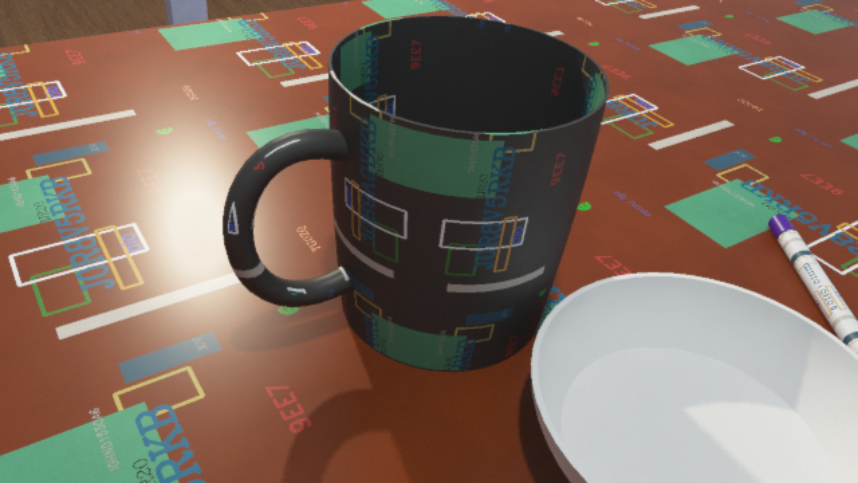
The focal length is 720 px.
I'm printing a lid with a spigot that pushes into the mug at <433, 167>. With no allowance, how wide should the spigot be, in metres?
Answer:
0.094 metres
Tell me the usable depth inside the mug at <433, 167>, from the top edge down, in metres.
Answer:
0.102 metres
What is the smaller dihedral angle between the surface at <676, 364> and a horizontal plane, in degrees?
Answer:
0°
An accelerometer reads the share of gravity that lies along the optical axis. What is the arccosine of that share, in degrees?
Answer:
53°
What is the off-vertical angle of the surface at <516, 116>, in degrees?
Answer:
2°
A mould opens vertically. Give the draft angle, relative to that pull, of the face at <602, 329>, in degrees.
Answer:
32°
